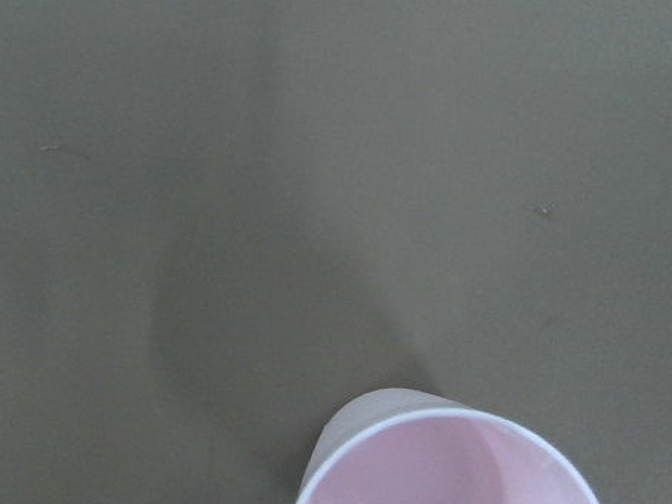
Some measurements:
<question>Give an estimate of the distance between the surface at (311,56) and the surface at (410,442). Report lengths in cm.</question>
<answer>13.8 cm</answer>
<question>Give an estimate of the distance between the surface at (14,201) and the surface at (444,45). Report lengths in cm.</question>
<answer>16.1 cm</answer>
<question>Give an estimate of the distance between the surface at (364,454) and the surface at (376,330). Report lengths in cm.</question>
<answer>4.2 cm</answer>
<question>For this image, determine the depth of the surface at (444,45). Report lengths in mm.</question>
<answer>244 mm</answer>
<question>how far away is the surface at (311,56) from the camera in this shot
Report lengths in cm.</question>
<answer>24.1 cm</answer>
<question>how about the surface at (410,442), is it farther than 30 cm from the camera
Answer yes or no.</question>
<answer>No</answer>
